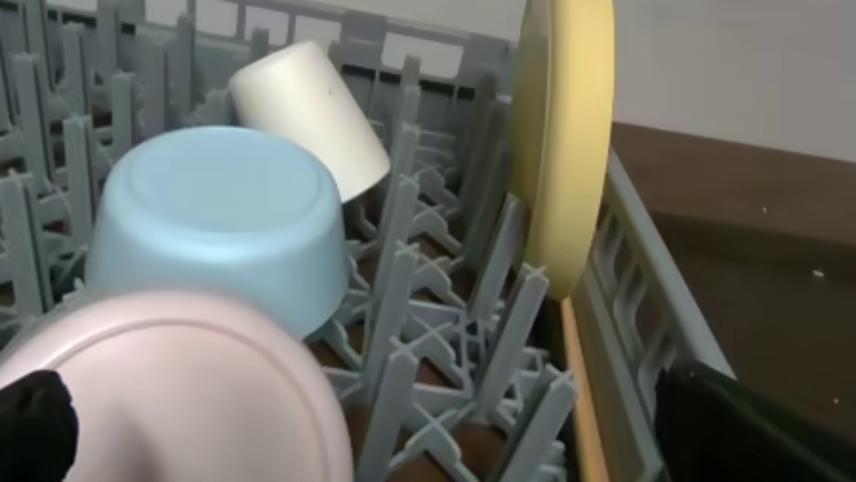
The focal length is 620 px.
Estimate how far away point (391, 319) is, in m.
0.27
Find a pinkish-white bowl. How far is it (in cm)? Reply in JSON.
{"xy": [182, 399], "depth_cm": 15.3}
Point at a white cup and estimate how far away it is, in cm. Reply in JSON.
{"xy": [311, 115], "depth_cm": 33.0}
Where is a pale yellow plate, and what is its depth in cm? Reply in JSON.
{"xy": [565, 124], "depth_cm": 25.1}
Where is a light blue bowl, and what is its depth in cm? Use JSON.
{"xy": [220, 227], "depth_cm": 23.5}
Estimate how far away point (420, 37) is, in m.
0.48
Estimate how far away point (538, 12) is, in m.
0.30
